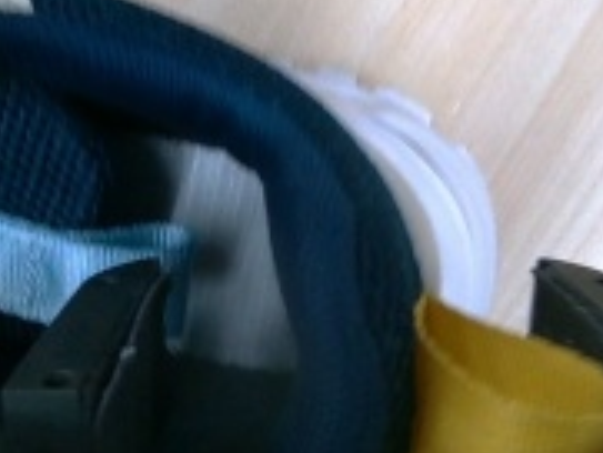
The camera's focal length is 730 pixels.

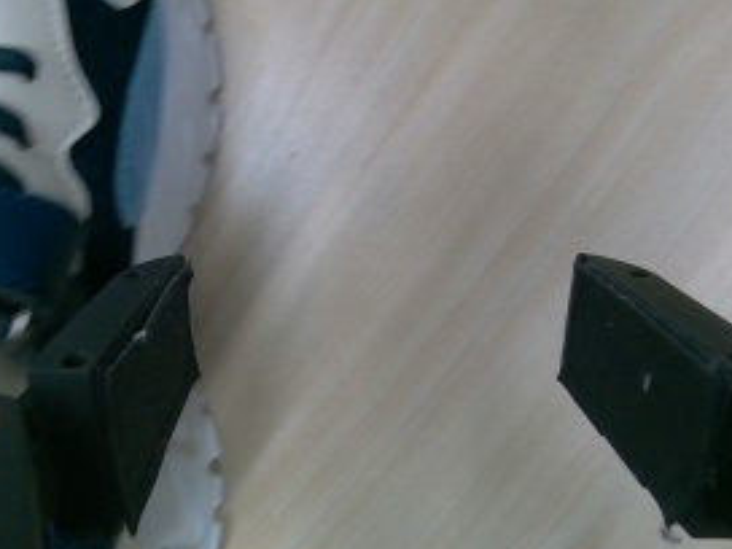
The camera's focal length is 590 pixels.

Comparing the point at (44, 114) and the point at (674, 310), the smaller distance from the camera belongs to the point at (674, 310).
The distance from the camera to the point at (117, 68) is 12.6 cm.
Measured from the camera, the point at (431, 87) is 16.8 cm away.
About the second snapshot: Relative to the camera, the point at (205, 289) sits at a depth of 17.5 cm.
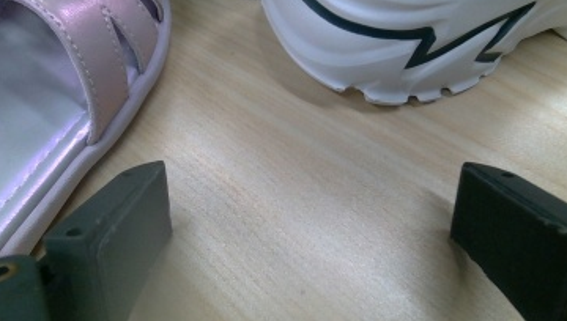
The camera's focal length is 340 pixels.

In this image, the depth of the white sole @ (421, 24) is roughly 9.7 cm.
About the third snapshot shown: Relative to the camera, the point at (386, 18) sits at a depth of 9.6 cm.
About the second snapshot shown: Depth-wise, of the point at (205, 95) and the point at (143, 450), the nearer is the point at (143, 450).
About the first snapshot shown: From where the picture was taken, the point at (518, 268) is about 17.7 cm away.
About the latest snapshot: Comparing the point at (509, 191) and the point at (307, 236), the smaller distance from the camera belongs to the point at (509, 191).
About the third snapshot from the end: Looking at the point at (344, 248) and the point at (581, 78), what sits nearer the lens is the point at (344, 248).
